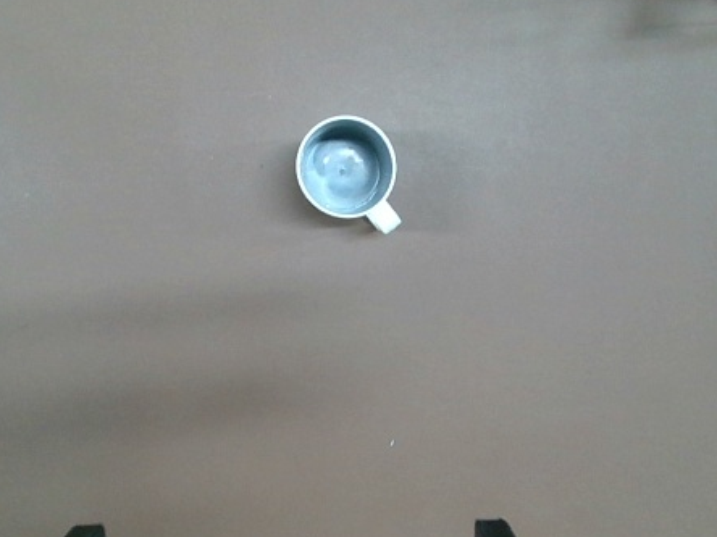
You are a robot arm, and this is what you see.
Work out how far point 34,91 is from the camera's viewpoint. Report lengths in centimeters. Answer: 58.4 centimeters.
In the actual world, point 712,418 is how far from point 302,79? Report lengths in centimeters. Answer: Around 54.5 centimeters.
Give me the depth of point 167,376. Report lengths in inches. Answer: About 24.6 inches from the camera.
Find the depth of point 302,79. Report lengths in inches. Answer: 23.5 inches.
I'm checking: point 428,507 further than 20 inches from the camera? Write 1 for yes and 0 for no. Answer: 1
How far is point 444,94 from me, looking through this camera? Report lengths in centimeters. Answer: Maybe 60.4 centimeters.
